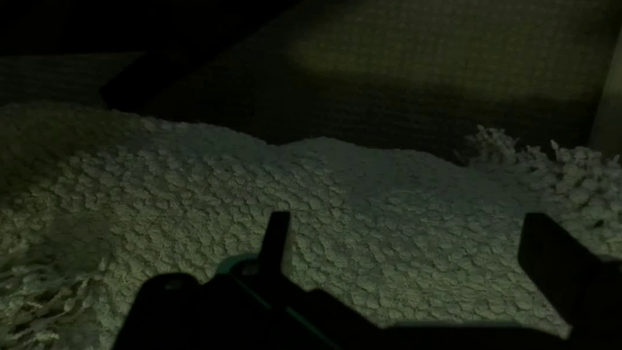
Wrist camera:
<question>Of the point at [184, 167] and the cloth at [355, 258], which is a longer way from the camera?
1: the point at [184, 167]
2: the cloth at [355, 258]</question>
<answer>1: the point at [184, 167]</answer>
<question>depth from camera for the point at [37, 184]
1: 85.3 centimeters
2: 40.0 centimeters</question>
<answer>2: 40.0 centimeters</answer>
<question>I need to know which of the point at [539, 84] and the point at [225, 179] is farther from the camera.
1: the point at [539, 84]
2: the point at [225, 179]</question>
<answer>1: the point at [539, 84]</answer>
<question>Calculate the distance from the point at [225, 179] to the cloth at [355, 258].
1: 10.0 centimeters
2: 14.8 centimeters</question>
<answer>2: 14.8 centimeters</answer>
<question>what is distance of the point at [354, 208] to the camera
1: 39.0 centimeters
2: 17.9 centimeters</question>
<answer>1: 39.0 centimeters</answer>
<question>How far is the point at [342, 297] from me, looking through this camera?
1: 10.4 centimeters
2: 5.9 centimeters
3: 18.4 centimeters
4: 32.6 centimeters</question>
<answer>4: 32.6 centimeters</answer>
